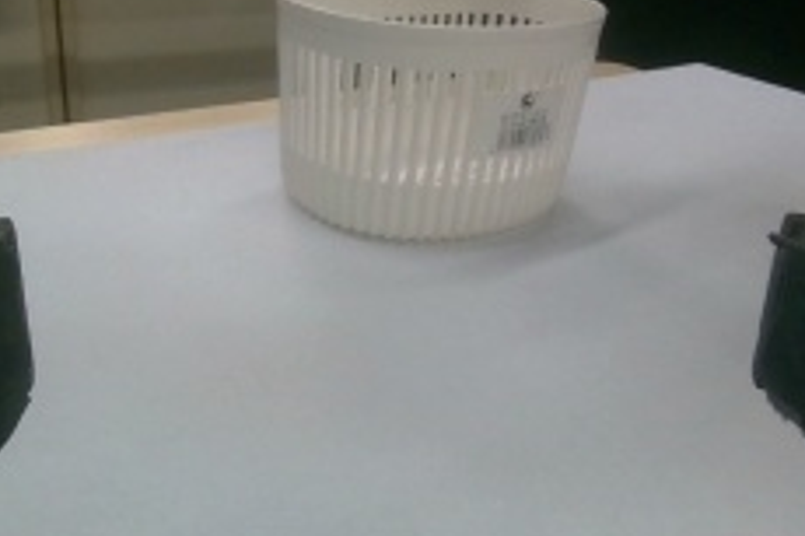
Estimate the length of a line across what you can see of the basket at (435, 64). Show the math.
Actual size ≈ 14.2 cm
Opposite edges: (277, 24), (582, 100)
Apparent size = √((582 − 277)² + (100 − 24)²) = 314 px
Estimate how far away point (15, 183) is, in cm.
37.9
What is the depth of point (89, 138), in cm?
50.3
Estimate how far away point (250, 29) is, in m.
1.661
